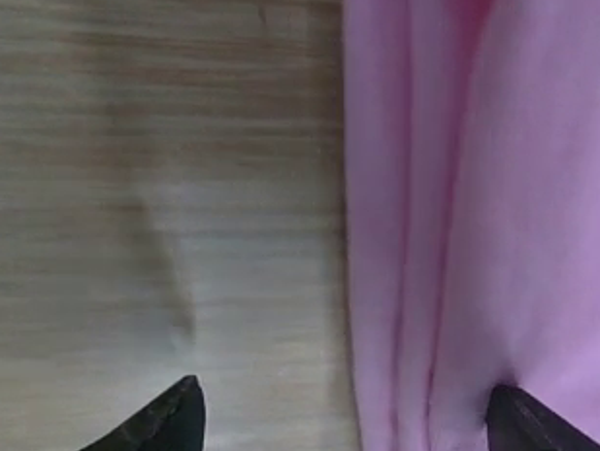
At what distance from the camera does the spot at x=265, y=420 appear?
1. 0.12 m 2. 0.18 m
Answer: 2
The spot at x=265, y=420 from the spot at x=377, y=265, distance?
1. 0.10 m 2. 0.05 m
Answer: 2
Can you tell how far the spot at x=569, y=413 is from the camera?
1. 0.71 m 2. 0.35 m 3. 1.45 m 4. 0.17 m
Answer: 4
how far away is the spot at x=377, y=265 from the camera in this shot
1. 0.09 m 2. 0.15 m
Answer: 2
How far is the spot at x=263, y=306 from where the picture was taken?
1. 0.16 m 2. 0.11 m
Answer: 1
What's the depth to the spot at x=465, y=348?
1. 0.15 m 2. 0.08 m 3. 0.27 m
Answer: 1
